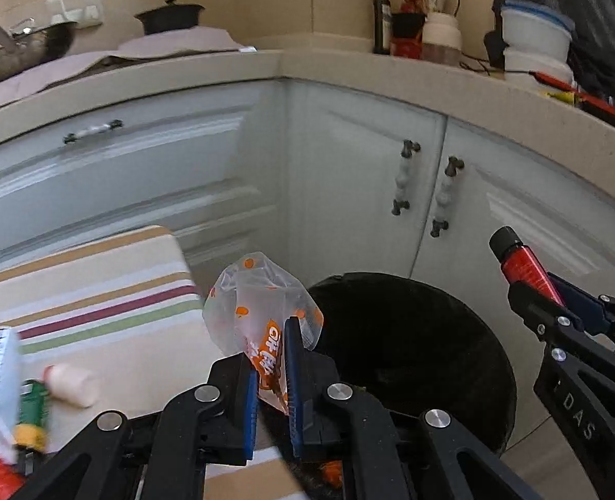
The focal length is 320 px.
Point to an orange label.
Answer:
(270,355)

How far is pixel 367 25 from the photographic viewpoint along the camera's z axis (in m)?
0.706

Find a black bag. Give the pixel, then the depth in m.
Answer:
[438,345], 0.369 m

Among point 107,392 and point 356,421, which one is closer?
point 356,421

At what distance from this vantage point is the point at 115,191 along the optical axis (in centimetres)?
54.6

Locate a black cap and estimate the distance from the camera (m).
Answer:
(507, 241), 0.163 m

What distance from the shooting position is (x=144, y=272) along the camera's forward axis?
10.52 inches

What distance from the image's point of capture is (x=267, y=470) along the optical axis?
13.9cm

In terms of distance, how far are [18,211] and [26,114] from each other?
200 mm

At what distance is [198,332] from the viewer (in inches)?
8.50

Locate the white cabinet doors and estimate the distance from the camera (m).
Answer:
[370, 174], 0.528 m

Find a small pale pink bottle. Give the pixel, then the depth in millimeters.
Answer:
[73, 383], 143 millimeters

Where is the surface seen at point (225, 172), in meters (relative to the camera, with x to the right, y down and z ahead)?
(-0.180, -0.173, 0.674)

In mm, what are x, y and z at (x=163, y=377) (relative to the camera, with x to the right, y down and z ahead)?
(-93, 85, 182)

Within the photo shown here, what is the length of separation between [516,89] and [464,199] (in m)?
0.173

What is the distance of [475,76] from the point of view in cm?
27.8

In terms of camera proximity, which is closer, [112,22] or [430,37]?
[430,37]

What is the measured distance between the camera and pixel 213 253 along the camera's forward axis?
0.768m

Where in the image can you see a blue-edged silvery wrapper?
[3,360]

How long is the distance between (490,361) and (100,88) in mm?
705

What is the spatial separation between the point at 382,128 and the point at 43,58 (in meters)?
0.774

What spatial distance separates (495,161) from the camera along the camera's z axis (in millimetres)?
327

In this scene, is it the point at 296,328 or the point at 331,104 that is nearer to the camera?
the point at 296,328
